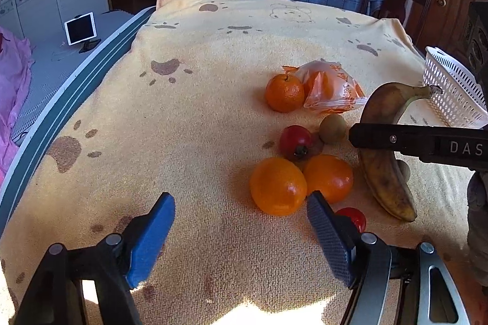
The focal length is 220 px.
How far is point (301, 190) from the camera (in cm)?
13.7
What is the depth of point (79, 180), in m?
0.153
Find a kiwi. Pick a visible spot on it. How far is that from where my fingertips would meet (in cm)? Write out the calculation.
Where the fingertips would meet: at (240, 193), depth ≈ 13.1 cm
Kiwi: at (333, 125), depth ≈ 18.9 cm
Ahead = object depth - fingertip depth = 18.9 - 13.1 = 5.8 cm
Right of the fingertips ≈ 8.5 cm
Down from the fingertips ≈ -4.5 cm
Distance = sqrt(ahead^2 + right^2 + down^2) = sqrt(5.8^2 + 8.5^2 + (-4.5)^2) = 11.2 cm
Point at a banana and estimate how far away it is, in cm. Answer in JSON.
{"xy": [386, 104], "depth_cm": 14.0}
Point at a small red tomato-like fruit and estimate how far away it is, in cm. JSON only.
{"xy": [295, 141], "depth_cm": 17.5}
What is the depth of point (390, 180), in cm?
14.0
